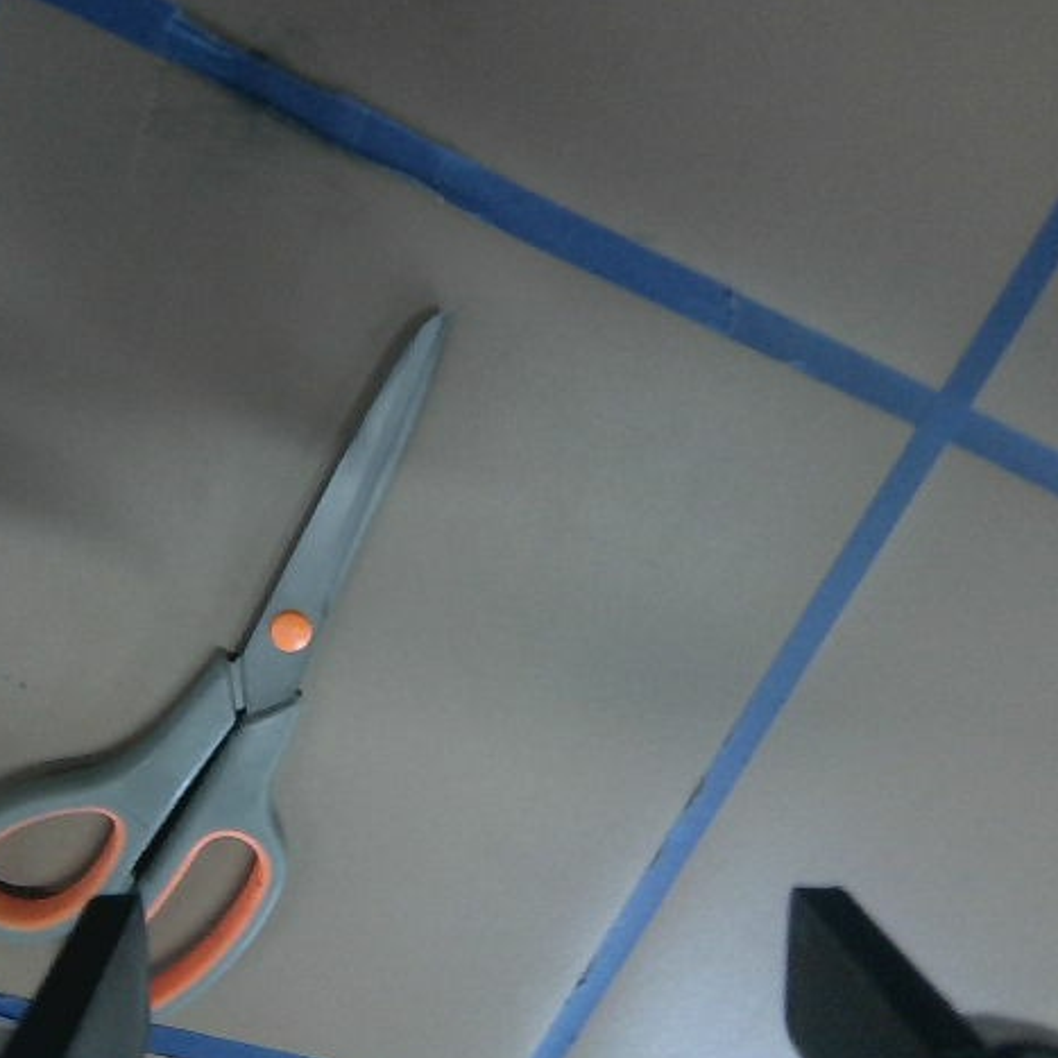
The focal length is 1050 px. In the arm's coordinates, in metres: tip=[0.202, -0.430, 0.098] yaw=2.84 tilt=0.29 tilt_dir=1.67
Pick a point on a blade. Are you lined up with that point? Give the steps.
Blade: pixel (329, 542)
Where the gripper would land: (378, 620)
Offset right in the image ≈ -0.011 m
Offset up in the image ≈ 0.023 m
Image right, in the arm's axes = (cos(yaw), sin(yaw)) = (cos(2.84), sin(2.84)) = (-0.955, 0.297)
Image up, in the arm's axes = (-sin(yaw), cos(yaw)) = (-0.297, -0.955)
Move = offset right · image right + offset up · image up = -0.011 · (-0.955, 0.297) + 0.023 · (-0.297, -0.955) = (0.004, -0.025) m
Target = tip + move = (0.202, -0.430) + (0.004, -0.025) = (0.206, -0.455) m
Length of the move = √(0.004² + (-0.025)²) = 0.025 m
Lined up (within 0.02 m)? 0.025 ≥ 0.02, so no
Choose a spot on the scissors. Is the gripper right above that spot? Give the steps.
Scissors: pixel (186, 787)
Where the gripper would land: (378, 620)
Offset right in the image ≈ -0.049 m
Offset up in the image ≈ -0.037 m
Image right, in the arm's axes = (cos(yaw), sin(yaw)) = (cos(2.84), sin(2.84)) = (-0.955, 0.297)
Image up, in the arm's axes = (-sin(yaw), cos(yaw)) = (-0.297, -0.955)
Move = offset right · image right + offset up · image up = -0.049 · (-0.955, 0.297) + (-0.037) · (-0.297, -0.955) = (0.058, 0.021) m
Target = tip + move = (0.202, -0.430) + (0.058, 0.021) = (0.260, -0.409) m
Length of the move = √(0.058² + 0.021²) = 0.062 m
Lined up (within 0.02 m)? 0.062 ≥ 0.02, so no
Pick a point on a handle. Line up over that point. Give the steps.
Handle: pixel (227, 807)
Where the gripper would land: (378, 620)
Offset right in the image ≈ -0.039 m
Offset up in the image ≈ -0.044 m
Image right, in the arm's axes = (cos(yaw), sin(yaw)) = (cos(2.84), sin(2.84)) = (-0.955, 0.297)
Image up, in the arm's axes = (-sin(yaw), cos(yaw)) = (-0.297, -0.955)
Move = offset right · image right + offset up · image up = -0.039 · (-0.955, 0.297) + (-0.044) · (-0.297, -0.955) = (0.050, 0.030) m
Target = tip + move = (0.202, -0.430) + (0.050, 0.030) = (0.252, -0.400) m
Length of the move = √(0.050² + 0.030²) = 0.058 m
Lined up before the move (within 0.02 m)? 0.058 ≥ 0.02, so no
